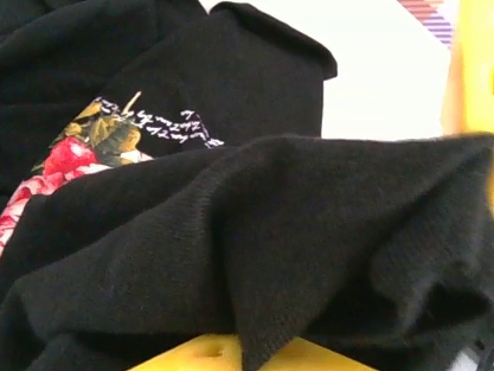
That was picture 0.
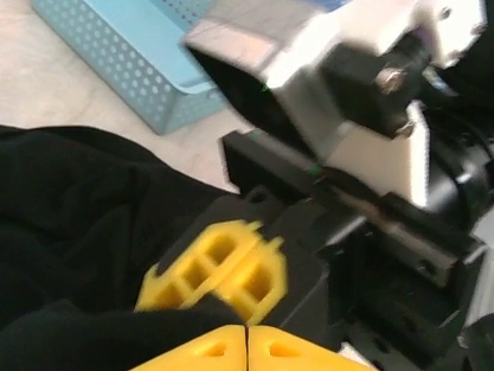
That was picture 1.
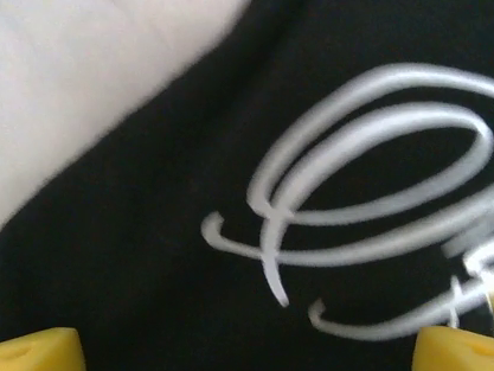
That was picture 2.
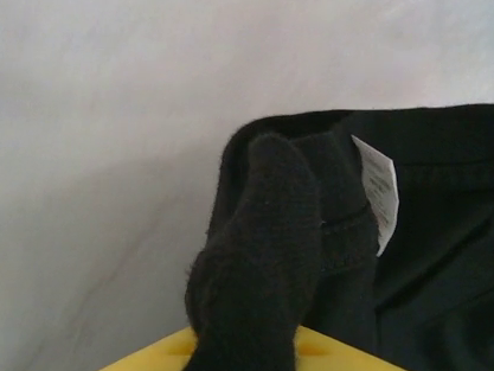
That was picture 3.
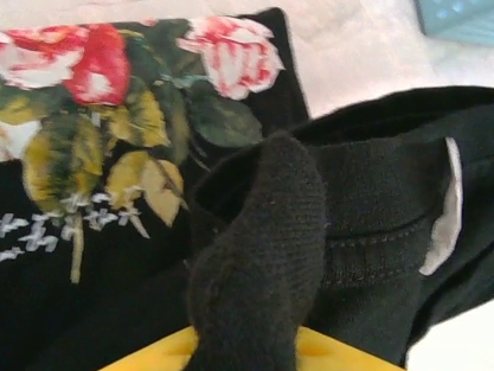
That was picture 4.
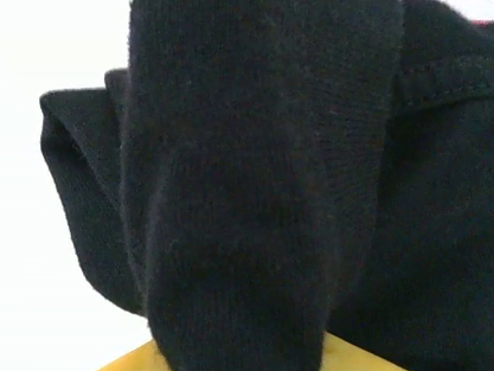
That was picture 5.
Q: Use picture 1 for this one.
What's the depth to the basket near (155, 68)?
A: 50.5 cm
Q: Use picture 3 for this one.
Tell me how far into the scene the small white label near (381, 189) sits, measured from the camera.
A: 12.3 cm
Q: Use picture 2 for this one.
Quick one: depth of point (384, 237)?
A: 10.2 cm
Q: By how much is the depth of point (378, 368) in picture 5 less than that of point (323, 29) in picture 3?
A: 17.8 cm
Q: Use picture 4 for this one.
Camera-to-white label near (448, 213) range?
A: 11.6 cm
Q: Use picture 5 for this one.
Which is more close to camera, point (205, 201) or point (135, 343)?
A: point (205, 201)
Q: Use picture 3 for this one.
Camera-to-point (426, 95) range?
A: 30.7 cm
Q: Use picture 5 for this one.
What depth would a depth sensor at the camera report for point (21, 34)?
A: 25.3 cm
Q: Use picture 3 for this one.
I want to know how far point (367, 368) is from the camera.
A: 7.3 cm
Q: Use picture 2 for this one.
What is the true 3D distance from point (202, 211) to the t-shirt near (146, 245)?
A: 1.4 cm
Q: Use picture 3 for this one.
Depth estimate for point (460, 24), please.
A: 34.2 cm
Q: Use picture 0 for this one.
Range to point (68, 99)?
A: 33.2 cm
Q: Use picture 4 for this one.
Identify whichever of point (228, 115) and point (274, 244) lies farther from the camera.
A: point (228, 115)
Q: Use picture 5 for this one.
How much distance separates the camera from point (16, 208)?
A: 24.7 cm
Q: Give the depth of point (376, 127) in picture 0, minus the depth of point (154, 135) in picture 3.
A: 28.1 cm
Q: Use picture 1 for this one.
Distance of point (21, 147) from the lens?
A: 41.5 cm
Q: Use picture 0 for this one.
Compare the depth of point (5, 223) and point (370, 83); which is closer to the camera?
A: point (5, 223)
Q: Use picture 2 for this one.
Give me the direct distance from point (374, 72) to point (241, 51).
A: 2.7 cm
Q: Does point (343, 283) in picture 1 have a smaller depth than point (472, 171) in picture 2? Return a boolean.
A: false
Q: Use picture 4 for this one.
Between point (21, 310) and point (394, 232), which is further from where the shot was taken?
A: point (21, 310)
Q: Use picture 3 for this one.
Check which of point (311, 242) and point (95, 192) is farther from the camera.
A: point (95, 192)
